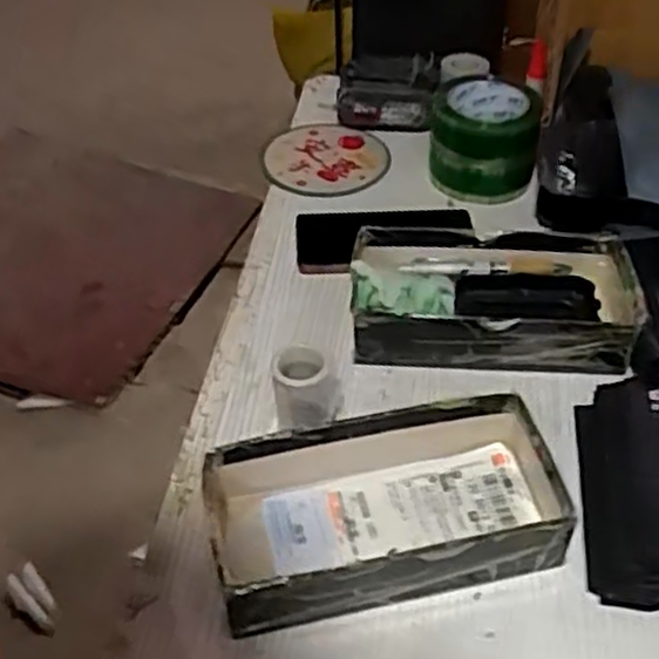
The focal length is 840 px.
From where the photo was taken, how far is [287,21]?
1817 millimetres

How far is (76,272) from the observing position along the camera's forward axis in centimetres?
201.2

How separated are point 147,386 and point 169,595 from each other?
48.41 inches

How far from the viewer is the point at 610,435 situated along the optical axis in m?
0.61

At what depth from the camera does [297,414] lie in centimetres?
59.4

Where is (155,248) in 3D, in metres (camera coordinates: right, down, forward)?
(-0.420, -0.199, 2.059)

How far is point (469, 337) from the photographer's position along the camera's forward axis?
635mm

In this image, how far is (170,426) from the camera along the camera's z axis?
167.9cm

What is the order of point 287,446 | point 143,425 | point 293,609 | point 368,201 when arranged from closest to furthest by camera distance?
point 293,609 < point 287,446 < point 368,201 < point 143,425

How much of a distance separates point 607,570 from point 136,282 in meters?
1.60

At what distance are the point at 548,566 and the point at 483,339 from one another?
0.566ft

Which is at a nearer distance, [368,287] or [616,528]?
[616,528]

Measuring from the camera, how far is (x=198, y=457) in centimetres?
61.0

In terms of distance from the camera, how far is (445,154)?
0.81m

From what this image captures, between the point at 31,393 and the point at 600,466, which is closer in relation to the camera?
the point at 600,466

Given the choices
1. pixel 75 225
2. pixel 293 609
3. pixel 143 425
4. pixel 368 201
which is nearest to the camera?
pixel 293 609

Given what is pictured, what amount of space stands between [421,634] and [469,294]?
0.26 meters

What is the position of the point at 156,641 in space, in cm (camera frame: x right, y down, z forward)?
(-9.8, 17.7, 50.7)

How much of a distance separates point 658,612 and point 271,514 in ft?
0.82

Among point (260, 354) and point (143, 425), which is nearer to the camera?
point (260, 354)

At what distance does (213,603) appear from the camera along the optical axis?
20.11 inches

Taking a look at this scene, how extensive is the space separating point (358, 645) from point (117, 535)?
1.08 m

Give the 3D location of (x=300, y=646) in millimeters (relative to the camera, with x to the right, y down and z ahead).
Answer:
(-16, 184, 514)
